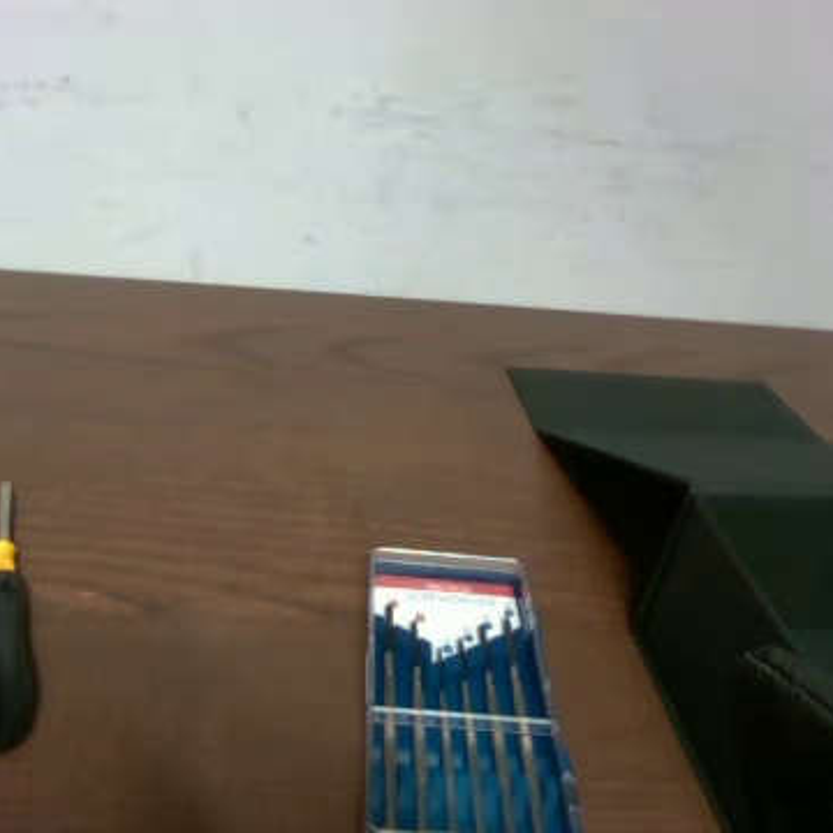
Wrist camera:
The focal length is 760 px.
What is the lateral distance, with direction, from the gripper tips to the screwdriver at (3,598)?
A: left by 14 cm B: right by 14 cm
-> A
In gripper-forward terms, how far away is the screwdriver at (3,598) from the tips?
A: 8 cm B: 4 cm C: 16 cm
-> C
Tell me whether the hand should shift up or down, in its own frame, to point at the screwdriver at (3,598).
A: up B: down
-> B
